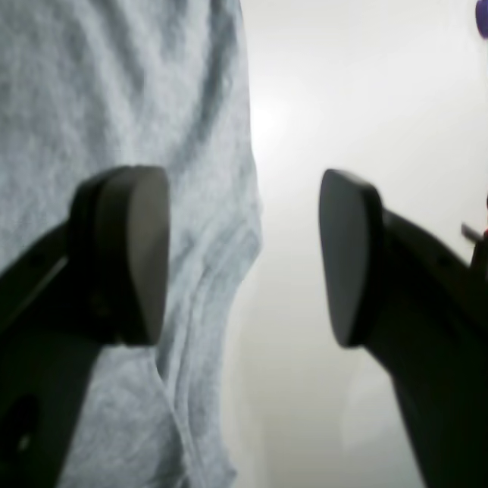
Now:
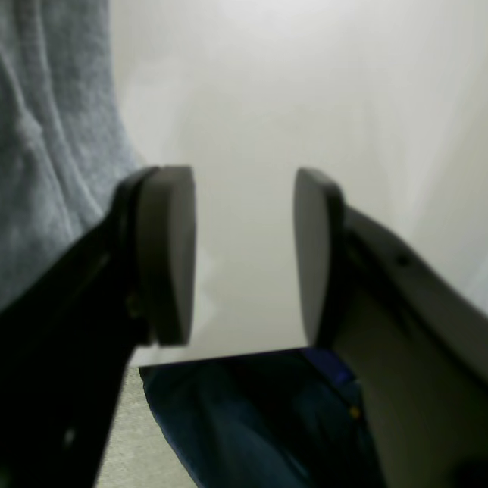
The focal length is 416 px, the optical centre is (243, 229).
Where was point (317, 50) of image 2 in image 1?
[252, 314]
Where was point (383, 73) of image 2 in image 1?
[300, 322]
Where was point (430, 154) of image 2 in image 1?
[339, 376]
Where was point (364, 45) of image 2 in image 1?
[285, 304]
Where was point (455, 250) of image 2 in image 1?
[367, 455]
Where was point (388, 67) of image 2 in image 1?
[303, 316]
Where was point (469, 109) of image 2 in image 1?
hidden
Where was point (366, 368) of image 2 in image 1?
on the gripper
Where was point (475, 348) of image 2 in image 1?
on the gripper
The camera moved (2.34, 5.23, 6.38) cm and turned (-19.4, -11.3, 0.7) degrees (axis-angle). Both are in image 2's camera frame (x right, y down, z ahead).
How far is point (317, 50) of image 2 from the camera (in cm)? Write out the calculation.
Same point in image 1: (252, 314)
Lens distortion: small
With the camera's turn undone = (252, 314) rotated by (19.4, 11.3, -0.7) degrees = (336, 171)
Parallax in y = 171 − 50 = 121 px
Pixels from centre = 171 − 229 = -58 px
Depth = (focal length × move down − pixels from centre × move ahead) / parallax = (416 × 5.23 − (-58) × 6.38) / 121 = (2175.68 − (-370.04)) / 121 = 2545.72 / 121 = 21.0 cm
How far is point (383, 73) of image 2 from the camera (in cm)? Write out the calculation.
Same point in image 1: (300, 322)
Lens distortion: small
With the camera's turn undone = (300, 322) rotated by (19.4, 11.3, -0.7) degrees = (386, 179)
Parallax in y = 179 − 73 = 106 px
Pixels from centre = 179 − 229 = -50 px
Depth = (focal length × move down − pixels from centre × move ahead) / parallax = (416 × 5.23 − (-50) × 6.38) / 106 = (2175.68 − (-319)) / 106 = 2494.68 / 106 = 23.5 cm
